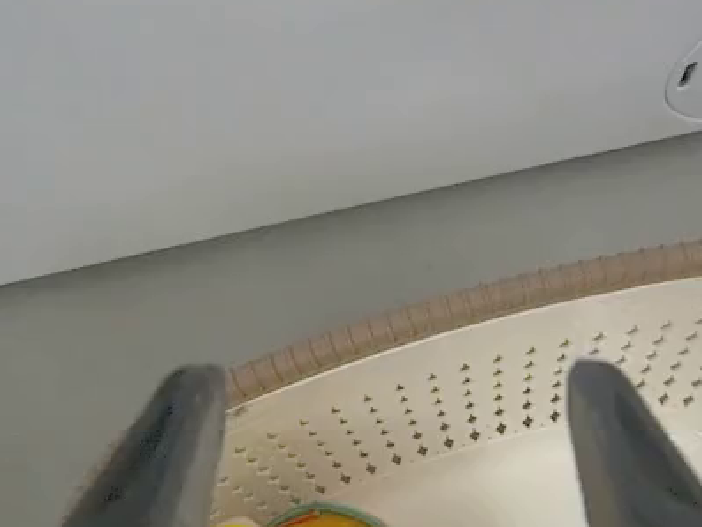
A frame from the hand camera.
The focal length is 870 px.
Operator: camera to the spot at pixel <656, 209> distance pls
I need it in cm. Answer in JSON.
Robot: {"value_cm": 44.0}
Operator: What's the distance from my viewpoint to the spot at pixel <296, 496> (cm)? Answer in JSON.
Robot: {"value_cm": 37.7}
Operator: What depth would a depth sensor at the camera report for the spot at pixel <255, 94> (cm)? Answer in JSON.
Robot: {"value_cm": 33.0}
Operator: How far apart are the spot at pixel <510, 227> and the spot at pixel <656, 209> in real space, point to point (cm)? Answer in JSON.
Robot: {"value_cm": 7.6}
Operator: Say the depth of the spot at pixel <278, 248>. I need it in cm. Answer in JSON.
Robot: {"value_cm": 46.2}
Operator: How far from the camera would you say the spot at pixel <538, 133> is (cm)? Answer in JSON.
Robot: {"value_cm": 39.1}
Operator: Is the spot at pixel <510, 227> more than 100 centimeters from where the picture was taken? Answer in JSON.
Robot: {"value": false}
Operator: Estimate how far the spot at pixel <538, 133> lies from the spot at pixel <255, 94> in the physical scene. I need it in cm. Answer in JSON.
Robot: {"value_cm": 13.4}
